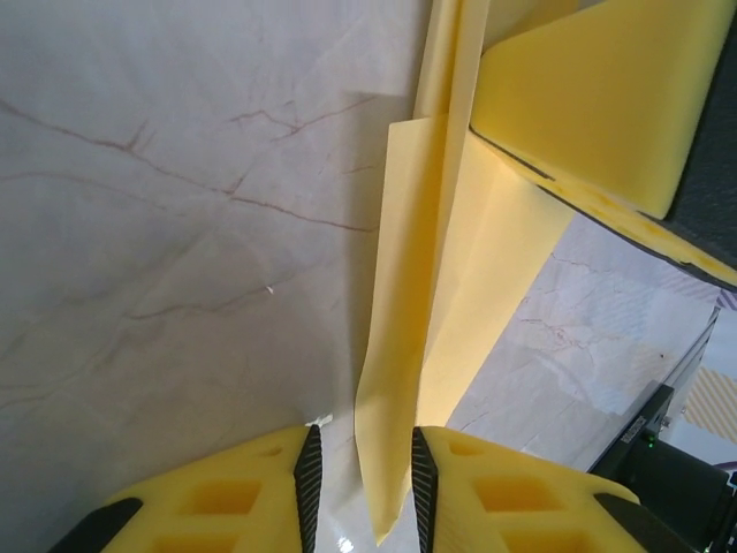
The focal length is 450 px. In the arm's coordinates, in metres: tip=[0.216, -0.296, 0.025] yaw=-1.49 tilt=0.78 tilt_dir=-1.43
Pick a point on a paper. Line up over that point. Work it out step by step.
Paper: pixel (403, 346)
Going straight down, the gripper lands at: (335, 426)
Error right in the picture: about 0.017 m
Error up in the picture: about 0.016 m
Picture right, in the arm's axes = (cos(yaw), sin(yaw)) = (cos(-1.49), sin(-1.49)) = (0.081, -0.997)
Picture up, in the arm's axes = (-sin(yaw), cos(yaw)) = (0.997, 0.081)
Move = error right * picture right + error up * picture up = 0.017 * (0.081, -0.997) + 0.016 * (0.997, 0.081) = (0.017, -0.016) m
New position = tip + move = (0.216, -0.296) + (0.017, -0.016) = (0.233, -0.312) m
Length of the move = sqrt(0.017^2 + (-0.016)^2) = 0.023 m
Lined up before moving (within 0.02 m)? 0.023 >= 0.02, so no
